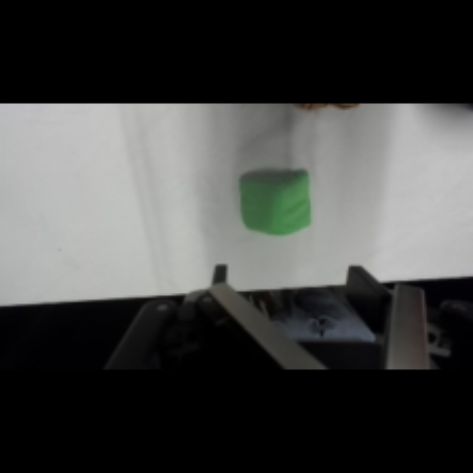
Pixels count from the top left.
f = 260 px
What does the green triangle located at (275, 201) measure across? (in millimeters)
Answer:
~100 millimeters.
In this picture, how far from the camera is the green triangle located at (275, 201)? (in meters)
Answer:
~0.338 meters.
